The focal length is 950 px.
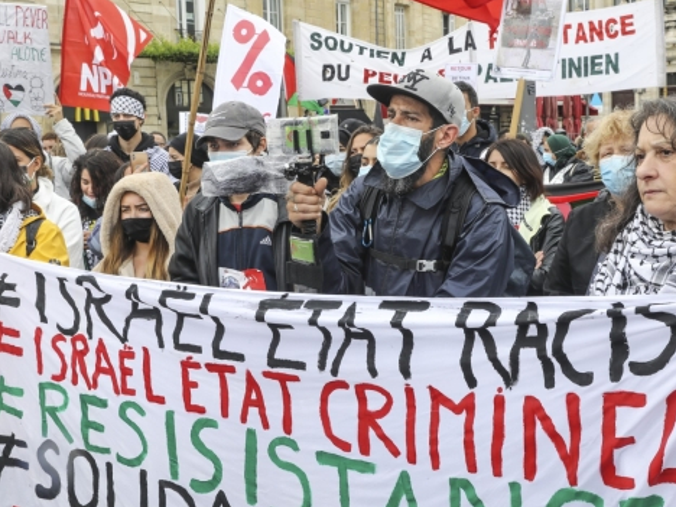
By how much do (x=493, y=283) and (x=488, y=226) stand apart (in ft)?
0.63

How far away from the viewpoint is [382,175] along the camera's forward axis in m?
3.37

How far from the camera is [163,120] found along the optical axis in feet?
89.0

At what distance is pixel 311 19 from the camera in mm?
30304

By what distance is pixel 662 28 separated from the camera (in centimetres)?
818

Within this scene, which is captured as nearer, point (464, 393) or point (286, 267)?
point (464, 393)

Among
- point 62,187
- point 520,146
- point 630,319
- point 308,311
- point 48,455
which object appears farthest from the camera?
point 62,187

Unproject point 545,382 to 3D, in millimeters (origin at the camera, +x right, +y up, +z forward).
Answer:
(553, -343, 2525)

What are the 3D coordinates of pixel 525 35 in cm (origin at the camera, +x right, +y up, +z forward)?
(112, 131, 572)

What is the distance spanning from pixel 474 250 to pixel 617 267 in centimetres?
60

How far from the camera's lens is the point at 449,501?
2.59 metres

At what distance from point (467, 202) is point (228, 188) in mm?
879

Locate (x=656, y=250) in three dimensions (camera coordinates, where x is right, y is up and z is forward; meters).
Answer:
(0.83, 0.01, 2.47)

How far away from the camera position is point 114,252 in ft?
13.6

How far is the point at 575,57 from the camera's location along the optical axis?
8.51 meters

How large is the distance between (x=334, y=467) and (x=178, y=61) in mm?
25221

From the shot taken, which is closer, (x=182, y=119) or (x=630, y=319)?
(x=630, y=319)

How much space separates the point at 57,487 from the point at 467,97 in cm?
337

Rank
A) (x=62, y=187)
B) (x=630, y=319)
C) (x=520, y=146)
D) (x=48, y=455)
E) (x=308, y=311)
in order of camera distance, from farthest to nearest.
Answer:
(x=62, y=187), (x=520, y=146), (x=48, y=455), (x=308, y=311), (x=630, y=319)

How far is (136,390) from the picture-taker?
3256 mm

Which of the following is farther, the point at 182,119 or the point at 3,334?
the point at 182,119

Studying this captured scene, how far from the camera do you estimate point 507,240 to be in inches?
125

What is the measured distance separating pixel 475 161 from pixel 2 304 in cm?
192
